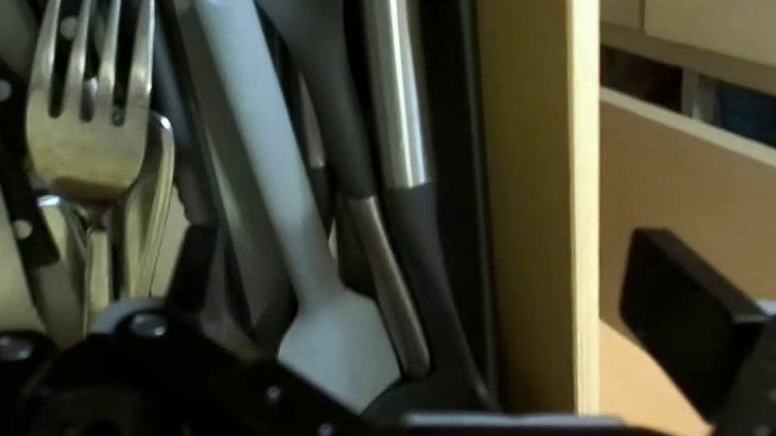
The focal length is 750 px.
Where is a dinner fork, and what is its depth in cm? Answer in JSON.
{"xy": [86, 141], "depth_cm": 24.7}
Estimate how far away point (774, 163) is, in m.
0.691
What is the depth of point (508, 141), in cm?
29.2
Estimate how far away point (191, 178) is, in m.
0.298
